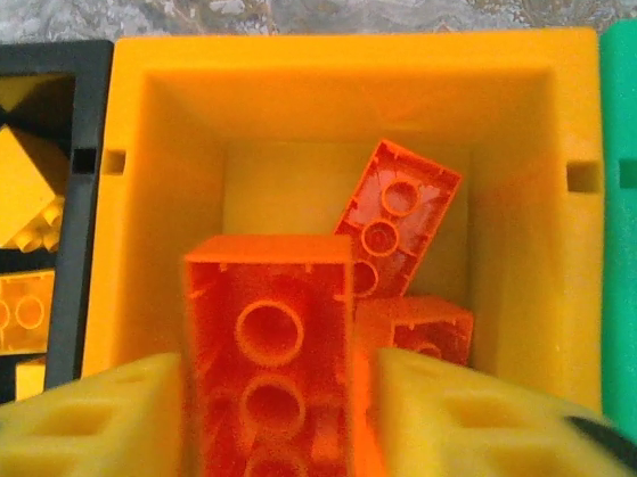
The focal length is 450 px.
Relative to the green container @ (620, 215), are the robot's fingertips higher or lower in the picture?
lower
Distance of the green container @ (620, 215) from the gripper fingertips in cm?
8.0
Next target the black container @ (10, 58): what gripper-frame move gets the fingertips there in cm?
left: 7.7, then up: 5.6, then forward: 6.4
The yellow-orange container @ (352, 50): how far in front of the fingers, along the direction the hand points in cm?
4.6
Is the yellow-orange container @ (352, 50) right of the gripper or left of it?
right
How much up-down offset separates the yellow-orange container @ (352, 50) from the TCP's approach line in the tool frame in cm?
up: 5.9
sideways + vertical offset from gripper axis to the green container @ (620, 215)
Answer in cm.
right: 7.3, then up: 2.9
